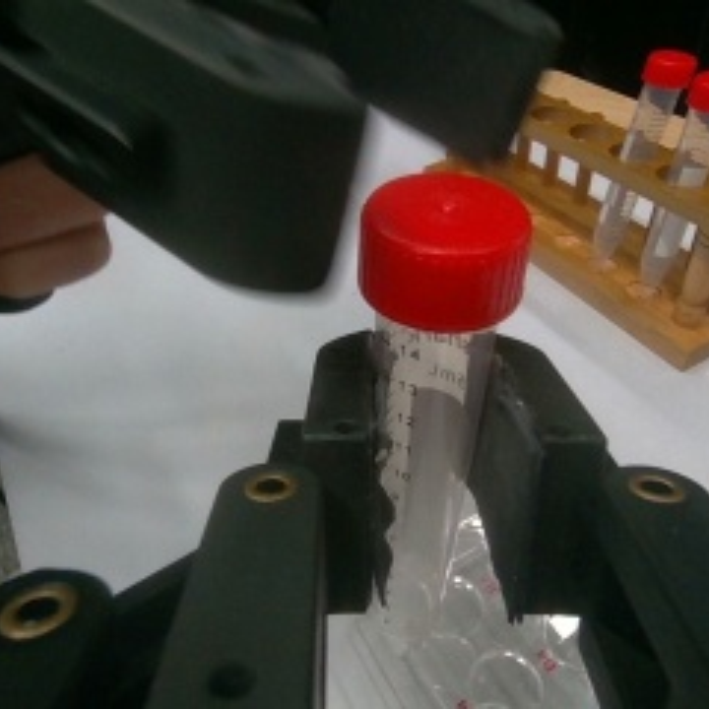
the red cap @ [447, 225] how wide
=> 0.016 metres
